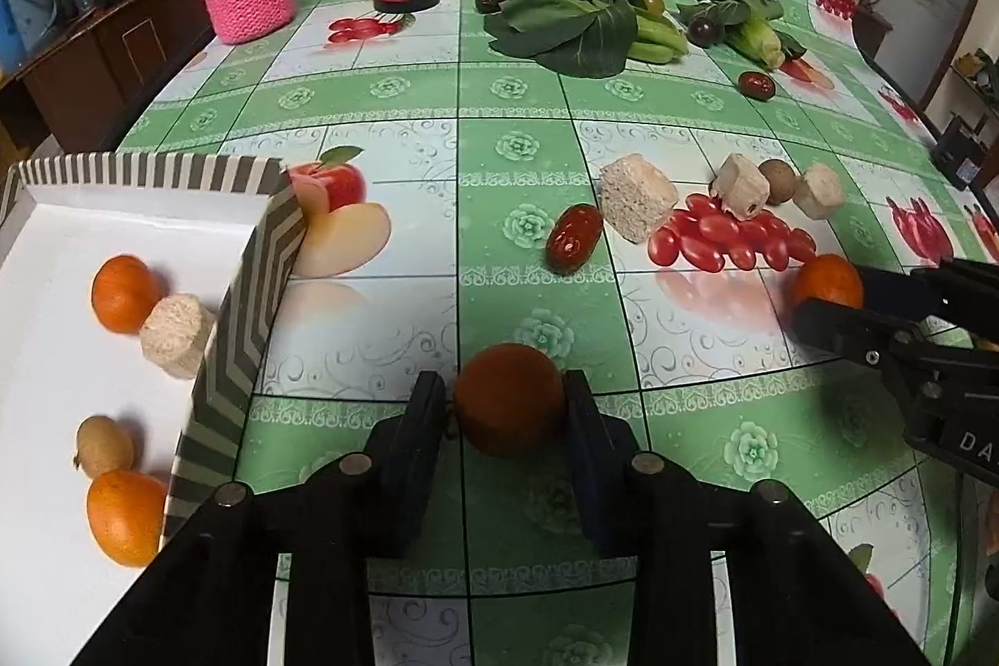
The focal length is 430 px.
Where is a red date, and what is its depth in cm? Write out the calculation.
Pixel: (575, 247)
Edge pixels: (557, 273), (589, 204)
Size in the image = sqrt((589 - 557)^2 + (273 - 204)^2) = 76 px
Real size ≈ 2.8 cm
Depth = focal length * real size / size in the image = 430 * 2.8 / 76 = 15.8 cm
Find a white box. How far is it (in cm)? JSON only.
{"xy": [238, 329], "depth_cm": 11.0}
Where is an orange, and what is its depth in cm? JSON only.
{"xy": [508, 400], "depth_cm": 10.2}
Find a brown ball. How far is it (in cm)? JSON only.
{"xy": [778, 180], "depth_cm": 17.0}
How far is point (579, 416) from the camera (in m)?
0.096
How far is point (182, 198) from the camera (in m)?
0.145
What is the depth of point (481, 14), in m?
0.293
